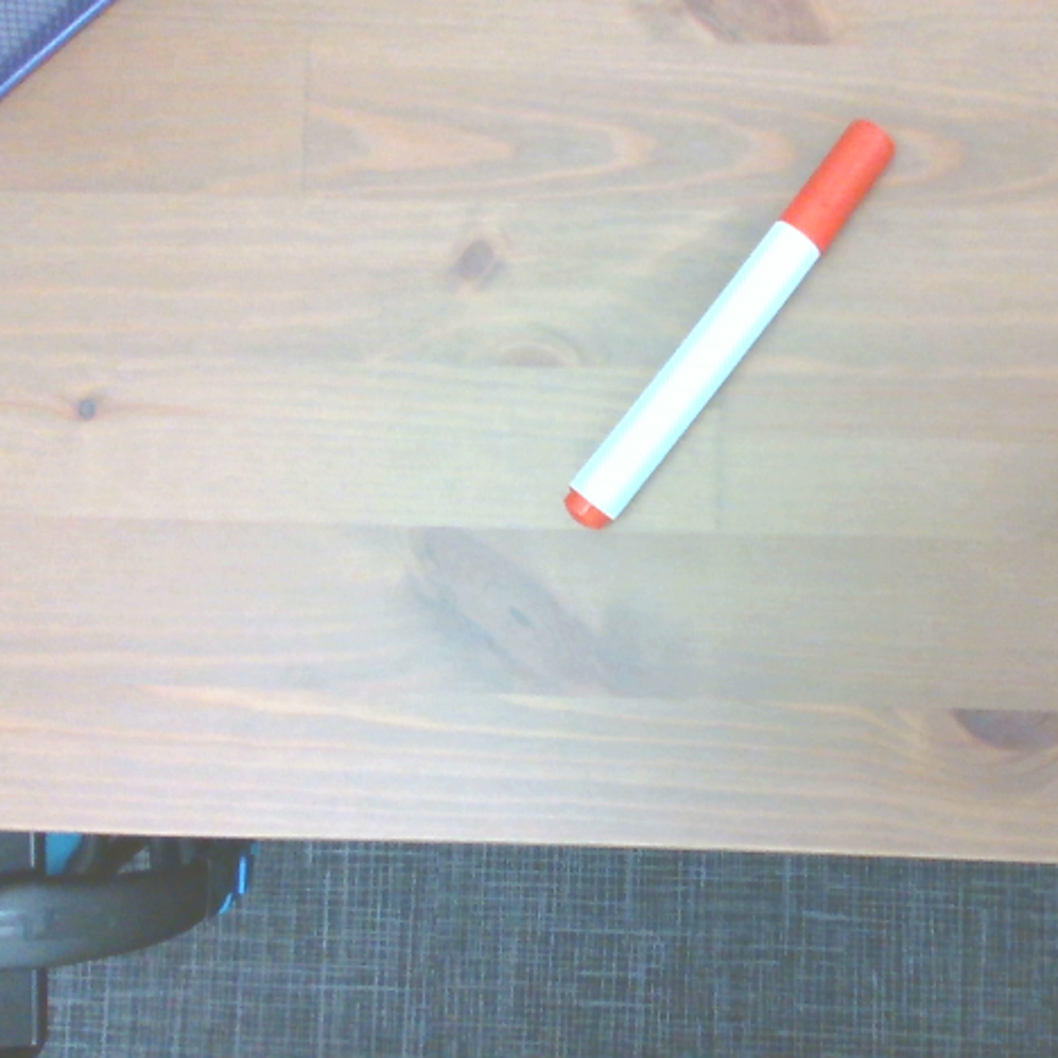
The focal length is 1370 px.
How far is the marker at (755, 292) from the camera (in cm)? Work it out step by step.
Physical size ≈ 13.2 cm
Opposite edges: (577, 521), (882, 131)
Apparent size = √((882 − 577)² + (521 − 131)²) = 495 px
Distance from the camera = focal length × physical size ÷ apparent size = 1370 × 13.2 ÷ 495 = 36.5 cm
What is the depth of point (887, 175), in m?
0.379
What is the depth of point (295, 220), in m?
0.385
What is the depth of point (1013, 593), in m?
0.372
